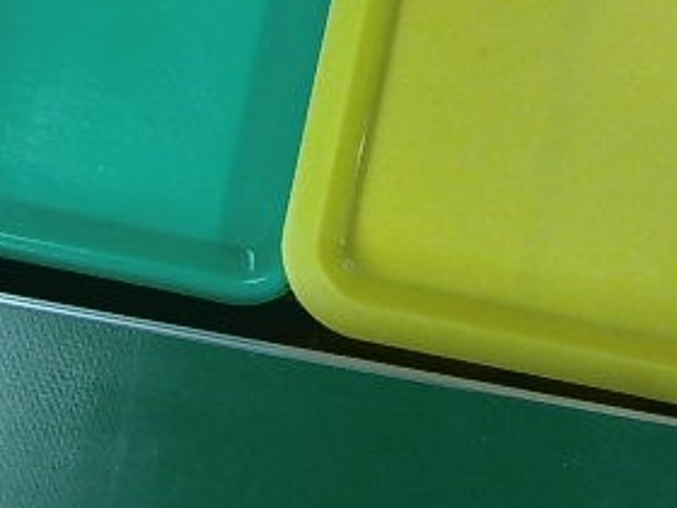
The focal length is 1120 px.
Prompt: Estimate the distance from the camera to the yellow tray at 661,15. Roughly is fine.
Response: around 46 cm

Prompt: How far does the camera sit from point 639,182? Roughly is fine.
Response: around 46 cm

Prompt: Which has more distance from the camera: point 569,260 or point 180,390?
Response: point 569,260

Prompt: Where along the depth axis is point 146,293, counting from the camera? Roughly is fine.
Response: around 46 cm

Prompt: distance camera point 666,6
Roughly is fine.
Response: around 46 cm

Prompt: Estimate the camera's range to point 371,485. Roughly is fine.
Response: around 40 cm

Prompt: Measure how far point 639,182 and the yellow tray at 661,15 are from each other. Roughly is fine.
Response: around 7 cm

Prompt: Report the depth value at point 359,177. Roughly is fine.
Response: around 46 cm

